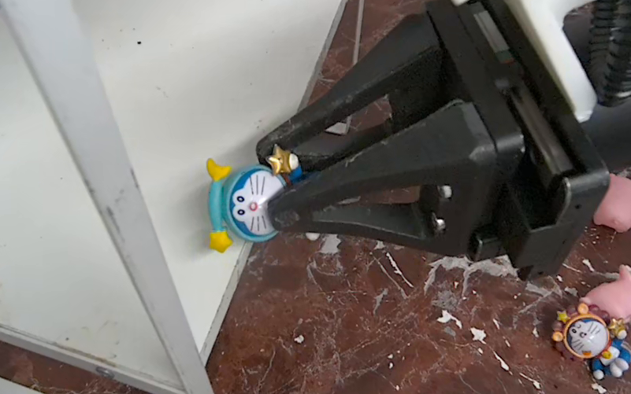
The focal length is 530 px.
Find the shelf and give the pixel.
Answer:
(46,129)

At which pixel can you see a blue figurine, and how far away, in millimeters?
(243, 209), 200 millimeters

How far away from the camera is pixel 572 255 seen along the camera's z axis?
1.389ft

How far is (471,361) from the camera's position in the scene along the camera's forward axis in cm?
37.3

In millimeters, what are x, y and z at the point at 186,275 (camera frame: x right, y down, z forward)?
(-54, 31, 220)

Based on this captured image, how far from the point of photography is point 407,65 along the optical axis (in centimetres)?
19.3

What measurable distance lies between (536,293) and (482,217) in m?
0.242

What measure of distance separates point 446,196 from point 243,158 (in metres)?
0.106

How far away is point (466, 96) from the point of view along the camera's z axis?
18.0 cm

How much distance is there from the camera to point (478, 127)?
0.169 metres

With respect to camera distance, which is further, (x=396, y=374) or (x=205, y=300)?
(x=396, y=374)

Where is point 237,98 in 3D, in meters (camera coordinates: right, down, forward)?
(-0.041, -0.048, 0.279)

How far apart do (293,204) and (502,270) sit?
0.271m

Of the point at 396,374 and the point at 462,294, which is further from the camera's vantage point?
the point at 462,294

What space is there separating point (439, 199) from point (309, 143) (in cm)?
5.8

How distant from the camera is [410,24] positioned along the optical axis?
0.197 m

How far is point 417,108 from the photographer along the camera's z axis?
8.35 inches

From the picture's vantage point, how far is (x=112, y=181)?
0.329ft

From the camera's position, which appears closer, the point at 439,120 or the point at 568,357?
the point at 439,120
